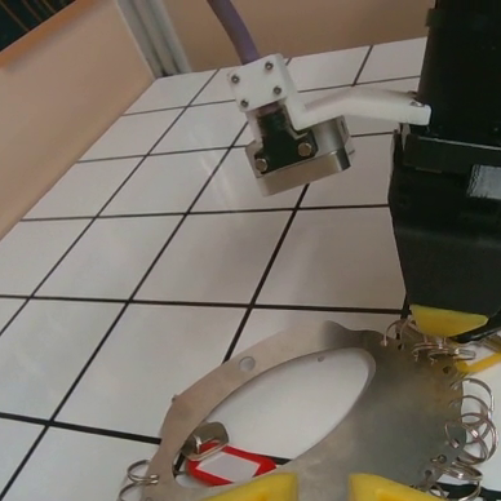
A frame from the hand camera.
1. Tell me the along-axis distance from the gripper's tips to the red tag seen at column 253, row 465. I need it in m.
0.124
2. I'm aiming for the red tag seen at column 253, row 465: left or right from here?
left
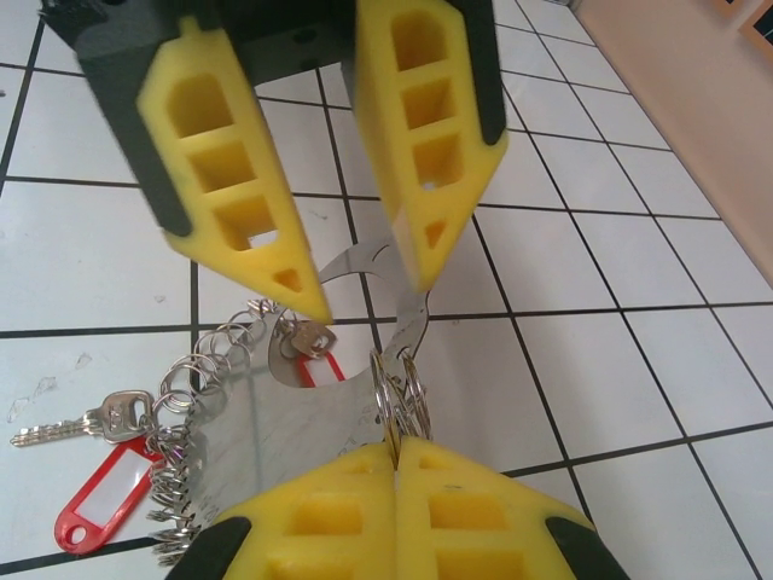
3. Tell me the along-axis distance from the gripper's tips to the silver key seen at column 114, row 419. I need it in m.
0.098
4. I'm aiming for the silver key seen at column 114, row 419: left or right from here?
left
